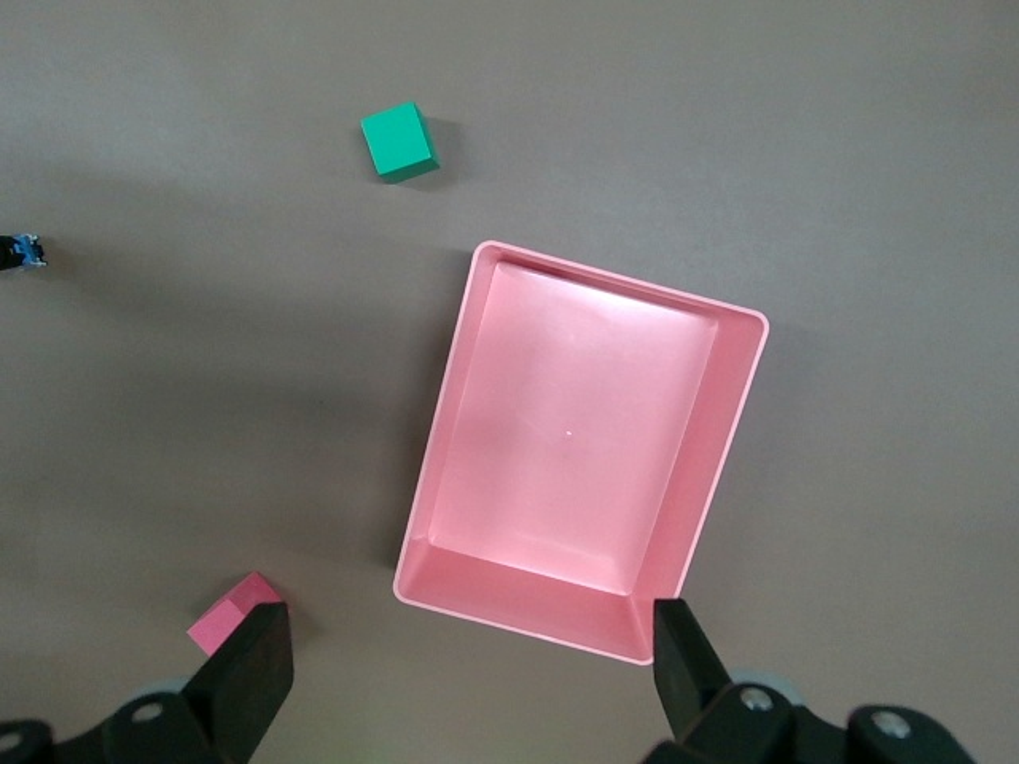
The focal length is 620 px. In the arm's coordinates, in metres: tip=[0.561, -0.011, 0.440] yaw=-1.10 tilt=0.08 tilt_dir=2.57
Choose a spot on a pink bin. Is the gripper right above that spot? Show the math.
Pink bin: pixel (725, 430)
Where the gripper would land: (530, 373)
Error right in the picture ~ 0.164 m
Error up in the picture ~ -0.037 m
Picture right, in the arm's axes = (cos(yaw), sin(yaw)) = (cos(-1.10), sin(-1.10)) = (0.454, -0.891)
Picture up, in the arm's axes = (-sin(yaw), cos(yaw)) = (0.891, 0.454)
Move = error right * picture right + error up * picture up = 0.164 * (0.454, -0.891) + (-0.037) * (0.891, 0.454) = (0.041, -0.163) m
New position = tip + move = (0.561, -0.011) + (0.041, -0.163) = (0.602, -0.174) m
Distance to move = sqrt(0.041**2 + (-0.163)**2) = 0.168 m
Lined up (within 0.02 m)? 0.168 >= 0.02, so no
